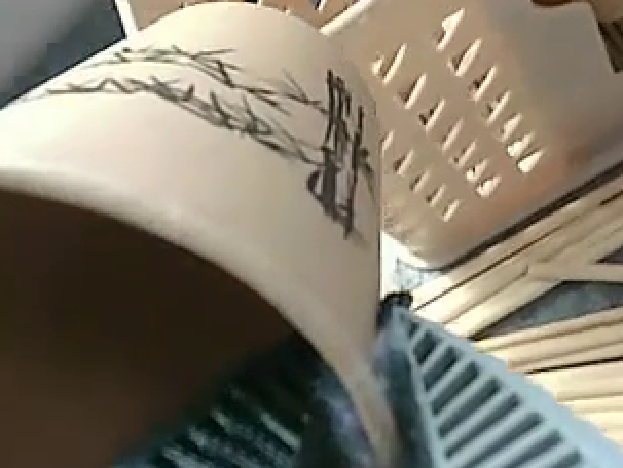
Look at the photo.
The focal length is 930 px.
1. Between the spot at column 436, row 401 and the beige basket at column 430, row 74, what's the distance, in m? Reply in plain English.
Straight-line distance, the spot at column 436, row 401 to the beige basket at column 430, row 74: 0.133 m.
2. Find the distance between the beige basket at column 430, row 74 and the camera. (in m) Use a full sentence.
Seen from the camera, the beige basket at column 430, row 74 lies at a depth of 0.228 m.
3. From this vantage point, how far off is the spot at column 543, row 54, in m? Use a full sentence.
The depth of the spot at column 543, row 54 is 0.241 m.
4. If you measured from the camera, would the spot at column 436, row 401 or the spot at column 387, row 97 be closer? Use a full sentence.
Comparing how far the spot at column 436, row 401 and the spot at column 387, row 97 are from the camera, the nearer is the spot at column 436, row 401.
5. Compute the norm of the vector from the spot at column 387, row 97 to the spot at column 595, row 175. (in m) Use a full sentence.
From the spot at column 387, row 97 to the spot at column 595, row 175 it is 0.119 m.
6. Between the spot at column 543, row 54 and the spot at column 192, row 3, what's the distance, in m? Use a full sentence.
The Euclidean distance from the spot at column 543, row 54 to the spot at column 192, row 3 measures 0.098 m.
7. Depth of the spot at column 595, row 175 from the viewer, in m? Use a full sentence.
The depth at the spot at column 595, row 175 is 0.317 m.
